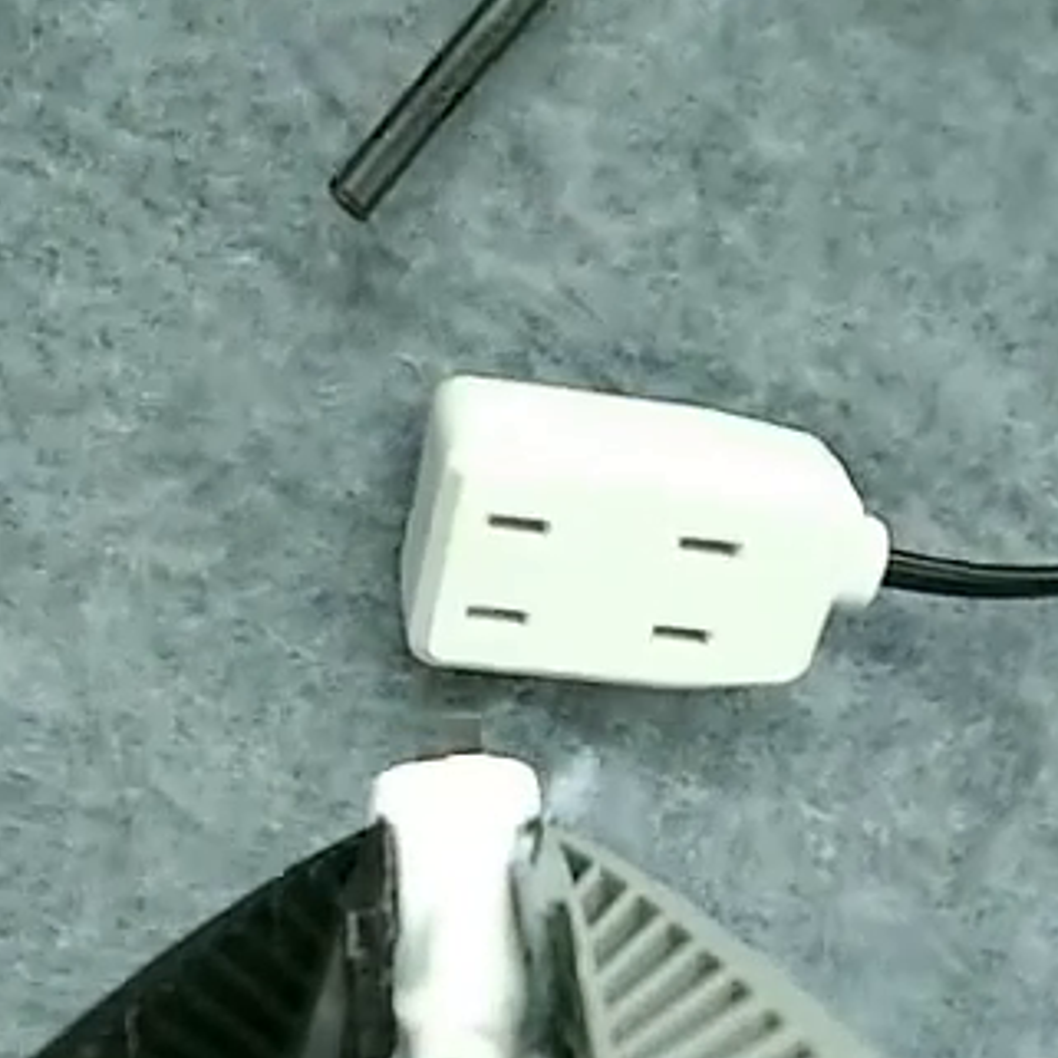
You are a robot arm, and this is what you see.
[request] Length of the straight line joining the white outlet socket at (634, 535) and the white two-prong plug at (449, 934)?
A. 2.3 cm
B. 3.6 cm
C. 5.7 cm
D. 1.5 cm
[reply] C
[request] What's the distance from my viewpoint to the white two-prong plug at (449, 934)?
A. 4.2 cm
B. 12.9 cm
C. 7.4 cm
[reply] B
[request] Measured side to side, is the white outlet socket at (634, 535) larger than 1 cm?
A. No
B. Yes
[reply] B
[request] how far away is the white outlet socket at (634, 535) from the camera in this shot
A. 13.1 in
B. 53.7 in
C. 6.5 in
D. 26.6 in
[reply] C
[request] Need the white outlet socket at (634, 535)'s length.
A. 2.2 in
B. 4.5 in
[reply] A
